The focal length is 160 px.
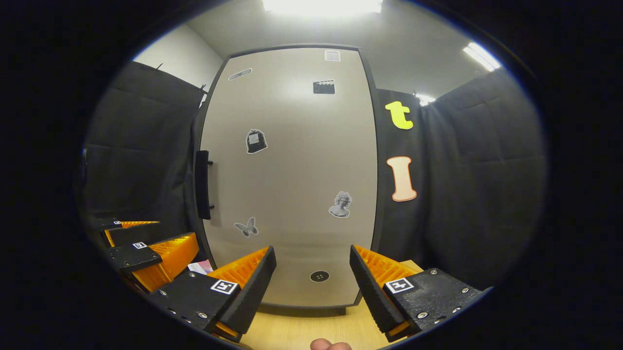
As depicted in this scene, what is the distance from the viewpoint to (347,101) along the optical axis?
268 millimetres

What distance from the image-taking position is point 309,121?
0.890 ft

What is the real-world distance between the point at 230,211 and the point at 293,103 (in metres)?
0.275

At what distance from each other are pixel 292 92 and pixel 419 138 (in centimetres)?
87.7

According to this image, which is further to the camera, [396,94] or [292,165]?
[396,94]

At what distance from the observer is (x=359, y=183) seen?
273 millimetres

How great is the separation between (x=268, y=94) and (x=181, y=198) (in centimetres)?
92.9

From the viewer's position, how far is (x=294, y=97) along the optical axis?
0.270m

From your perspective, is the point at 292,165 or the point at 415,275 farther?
the point at 292,165

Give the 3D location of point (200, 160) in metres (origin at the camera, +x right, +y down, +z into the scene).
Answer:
(-0.207, -0.038, 0.233)

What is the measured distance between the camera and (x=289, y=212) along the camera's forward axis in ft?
0.914

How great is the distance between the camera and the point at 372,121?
26.8cm

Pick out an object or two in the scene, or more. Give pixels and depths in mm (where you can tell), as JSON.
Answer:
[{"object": "bar handle", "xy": [203, 184], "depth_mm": 237}, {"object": "wooden tabletop", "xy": [312, 330]}]

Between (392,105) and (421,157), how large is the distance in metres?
0.518

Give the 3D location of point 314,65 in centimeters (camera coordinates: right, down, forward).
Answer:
(0.5, -29.7, 26.7)

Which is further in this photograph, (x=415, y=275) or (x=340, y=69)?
(x=340, y=69)

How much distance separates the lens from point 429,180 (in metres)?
0.684

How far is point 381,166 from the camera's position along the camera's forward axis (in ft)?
0.879
